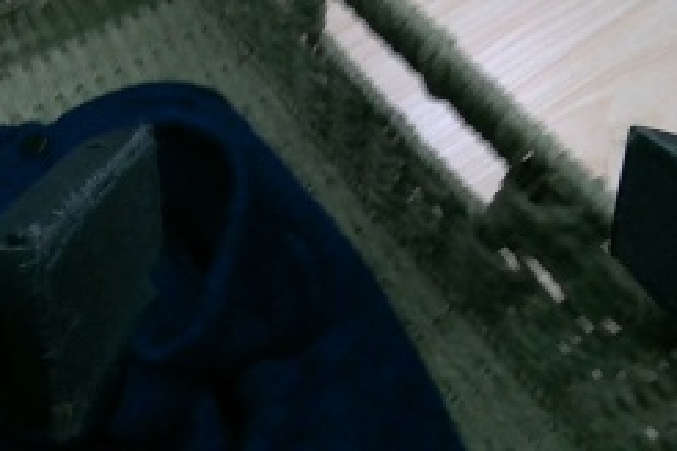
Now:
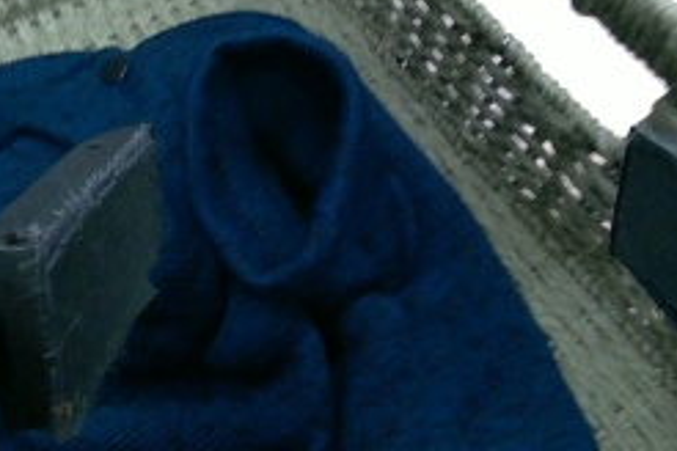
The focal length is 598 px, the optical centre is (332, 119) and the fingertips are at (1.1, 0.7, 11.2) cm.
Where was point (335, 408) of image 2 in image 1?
out of view
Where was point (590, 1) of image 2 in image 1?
[438, 89]
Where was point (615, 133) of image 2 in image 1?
[481, 201]
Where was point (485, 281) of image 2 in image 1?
[382, 338]
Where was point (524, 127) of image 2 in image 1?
[415, 191]
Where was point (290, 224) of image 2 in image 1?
[187, 298]
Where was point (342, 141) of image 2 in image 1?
[230, 219]
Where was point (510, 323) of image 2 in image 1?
[406, 377]
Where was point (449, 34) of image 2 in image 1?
[345, 105]
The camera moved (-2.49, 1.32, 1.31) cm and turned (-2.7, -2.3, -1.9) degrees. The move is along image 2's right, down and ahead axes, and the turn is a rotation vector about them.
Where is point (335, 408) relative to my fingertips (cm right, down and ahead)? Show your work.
Same point in image 1: out of view, so can't triangulate
Depth by eye ~ 15.5 cm
Right of the camera = (x - centre x) * depth / focal length = (335 - 332) * 15.5 / 598 = 0.1 cm
Down from the camera = (y - centre y) * depth / focal length = (408 - 119) * 15.5 / 598 = 7.5 cm
From the fingertips = (right, down, depth) - fingertips = (0.1, 7.5, 15.5) - (1.1, 0.7, 11.2) = (-1.0, 6.8, 4.3) cm
Between the fingers? no
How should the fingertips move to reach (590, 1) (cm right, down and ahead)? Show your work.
Same point in image 1: (438, 89)
Lens distortion: small
Corrected for the turn = (438, 89) rotated by (2.7, 2.3, 1.9) degrees = (465, 64)
Parallax in x = 465 - 590 = -125 px
Pixels from centre = 465 - 332 = 133 px
Depth = (focal length * move right - pixels from centre * move ahead) / parallax = (598 * (-2.49) - 133 * 1.31) / (-125) = (-1489.02 - 174.23) / (-125) = -1663.25 / (-125) = 13.3 cm
Right of the camera = (x - centre x) * depth / focal length = (590 - 332) * 13.3 / 598 = 5.7 cm
Down from the camera = (y - centre y) * depth / focal length = (1 - 119) * 13.3 / 598 = -2.6 cm
From the fingertips = (right, down, depth) - fingertips = (5.7, -2.6, 13.3) - (1.1, 0.7, 11.2) = (4.6, -3.3, 2.1) cm
Between the fingers? no
